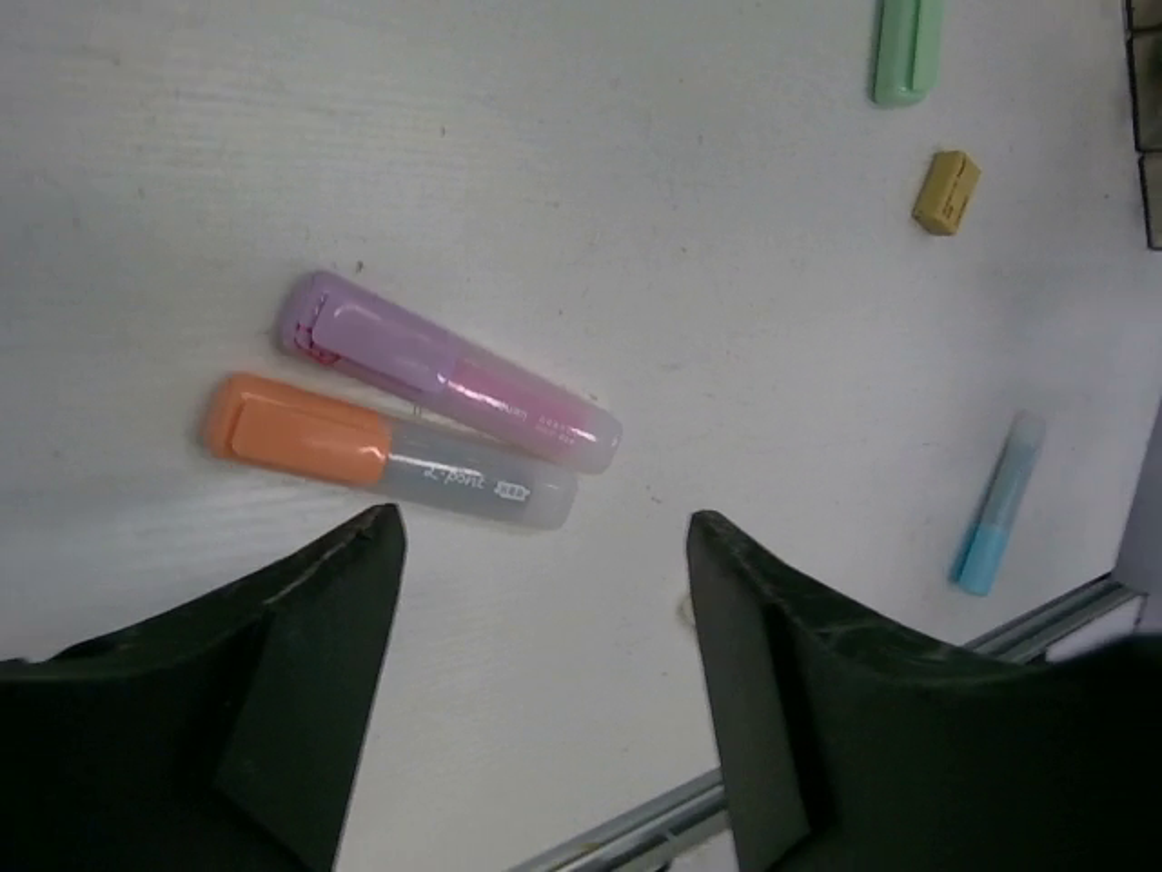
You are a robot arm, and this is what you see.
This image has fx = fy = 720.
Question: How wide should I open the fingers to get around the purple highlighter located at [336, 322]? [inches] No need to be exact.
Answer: 1 in

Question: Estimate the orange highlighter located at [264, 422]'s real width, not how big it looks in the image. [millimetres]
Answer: 22 mm

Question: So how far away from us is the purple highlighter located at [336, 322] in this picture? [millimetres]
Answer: 184 mm

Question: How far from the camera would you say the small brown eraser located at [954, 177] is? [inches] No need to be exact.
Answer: 13 in

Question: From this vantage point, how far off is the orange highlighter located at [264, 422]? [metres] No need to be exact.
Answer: 0.18 m

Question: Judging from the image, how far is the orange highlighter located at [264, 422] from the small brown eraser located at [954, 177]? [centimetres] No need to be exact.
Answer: 32 cm

